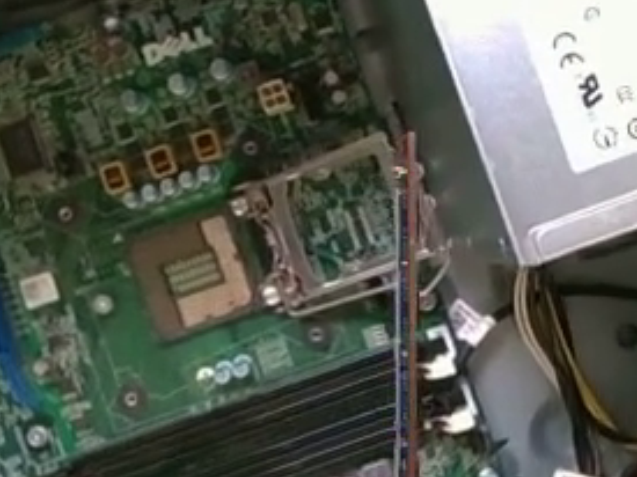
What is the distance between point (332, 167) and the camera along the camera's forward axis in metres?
0.343

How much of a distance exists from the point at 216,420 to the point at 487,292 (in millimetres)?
114

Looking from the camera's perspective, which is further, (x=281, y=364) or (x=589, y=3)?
(x=281, y=364)

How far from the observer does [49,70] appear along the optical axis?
353 millimetres

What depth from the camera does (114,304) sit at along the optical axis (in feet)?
1.154

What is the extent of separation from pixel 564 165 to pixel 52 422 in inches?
9.16

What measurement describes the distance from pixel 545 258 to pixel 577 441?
16.2 centimetres

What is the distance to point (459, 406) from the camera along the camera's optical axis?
0.331 metres

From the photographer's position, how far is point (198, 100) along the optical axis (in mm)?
350

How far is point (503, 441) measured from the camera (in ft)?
1.170

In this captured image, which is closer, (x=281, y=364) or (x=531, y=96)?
(x=531, y=96)

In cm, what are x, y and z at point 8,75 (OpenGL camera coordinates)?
(-11.9, 6.2, -35.3)

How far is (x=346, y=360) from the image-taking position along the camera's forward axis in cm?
34.4

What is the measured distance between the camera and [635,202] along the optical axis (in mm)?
204

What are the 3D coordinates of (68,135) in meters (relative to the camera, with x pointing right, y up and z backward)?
(-0.095, 0.039, -0.352)

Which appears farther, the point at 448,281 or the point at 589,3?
the point at 448,281

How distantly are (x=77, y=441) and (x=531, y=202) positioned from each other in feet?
0.724

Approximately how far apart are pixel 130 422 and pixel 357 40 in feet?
0.560

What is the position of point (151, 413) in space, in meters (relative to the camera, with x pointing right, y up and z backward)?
(-0.064, -0.067, -0.352)

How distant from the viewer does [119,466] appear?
1.136ft

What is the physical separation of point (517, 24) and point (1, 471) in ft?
0.860
